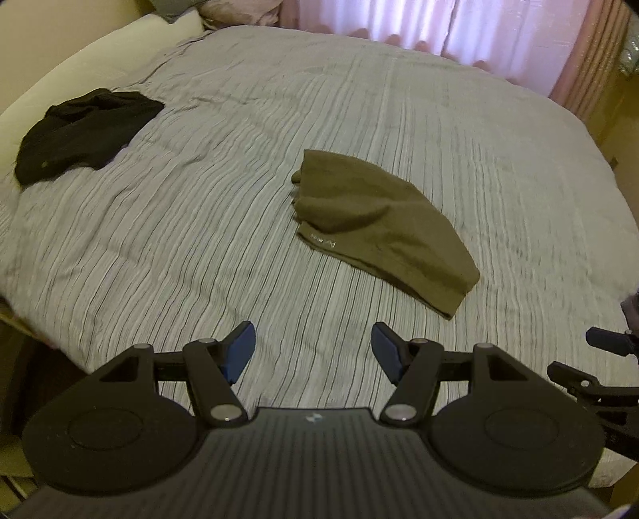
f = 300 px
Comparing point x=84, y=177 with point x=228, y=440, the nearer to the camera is point x=228, y=440.
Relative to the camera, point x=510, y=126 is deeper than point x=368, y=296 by 39.3 centimeters.
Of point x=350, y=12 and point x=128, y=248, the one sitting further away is point x=350, y=12.
